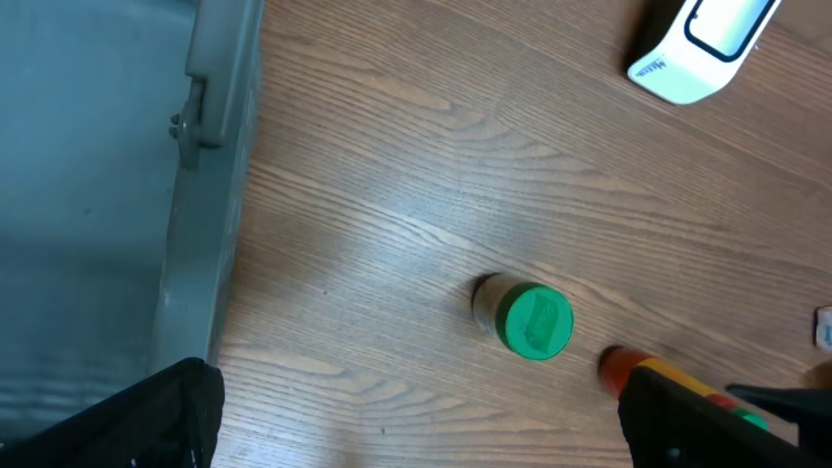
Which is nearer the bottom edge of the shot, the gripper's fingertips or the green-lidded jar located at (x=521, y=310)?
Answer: The gripper's fingertips.
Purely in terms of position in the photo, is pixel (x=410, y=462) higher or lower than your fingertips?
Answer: Lower.
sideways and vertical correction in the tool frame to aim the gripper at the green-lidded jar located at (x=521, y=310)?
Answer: Right: 89 mm and down: 144 mm.
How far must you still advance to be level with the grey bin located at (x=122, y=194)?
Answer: Approximately 267 mm.
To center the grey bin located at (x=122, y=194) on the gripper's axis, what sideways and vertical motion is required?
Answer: Left: 254 mm and down: 54 mm.
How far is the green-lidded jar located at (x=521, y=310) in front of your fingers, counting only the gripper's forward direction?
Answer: Approximately 225 mm.
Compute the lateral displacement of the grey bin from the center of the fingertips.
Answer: Left: 254 mm.
